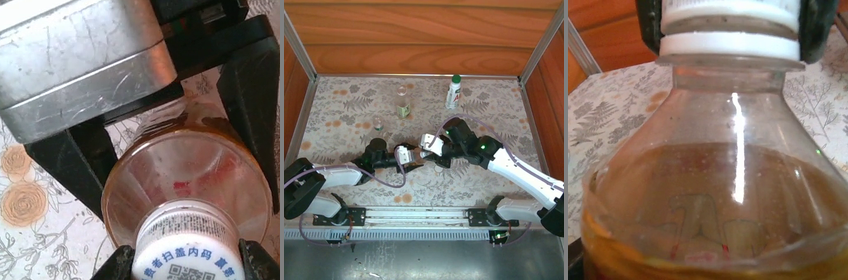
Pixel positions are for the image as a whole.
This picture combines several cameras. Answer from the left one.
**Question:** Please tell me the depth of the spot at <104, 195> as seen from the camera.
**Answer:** 5.0 in.

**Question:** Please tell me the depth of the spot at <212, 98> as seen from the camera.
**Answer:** 12.9 in.

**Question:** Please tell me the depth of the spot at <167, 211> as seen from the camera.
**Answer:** 3.5 in.

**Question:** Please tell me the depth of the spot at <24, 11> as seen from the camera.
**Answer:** 4.0 in.

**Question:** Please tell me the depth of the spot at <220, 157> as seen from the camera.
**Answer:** 4.6 in.

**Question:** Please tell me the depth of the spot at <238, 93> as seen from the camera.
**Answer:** 5.1 in.

